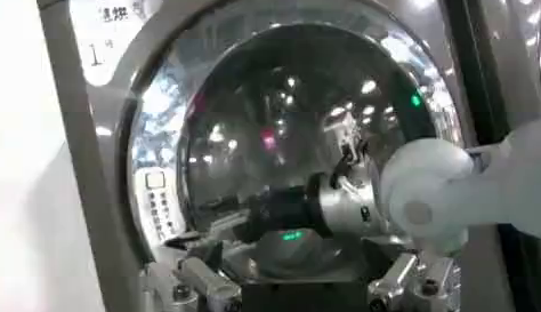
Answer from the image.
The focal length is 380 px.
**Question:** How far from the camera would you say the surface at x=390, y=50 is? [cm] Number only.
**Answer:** 61.9

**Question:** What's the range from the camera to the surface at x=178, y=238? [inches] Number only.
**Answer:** 20.4

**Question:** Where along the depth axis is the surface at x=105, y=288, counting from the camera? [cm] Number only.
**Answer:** 53.7

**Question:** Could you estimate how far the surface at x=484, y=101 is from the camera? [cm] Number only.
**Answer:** 74.6

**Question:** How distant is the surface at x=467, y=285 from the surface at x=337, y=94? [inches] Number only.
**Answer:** 17.1

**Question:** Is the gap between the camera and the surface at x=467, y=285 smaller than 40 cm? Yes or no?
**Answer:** no

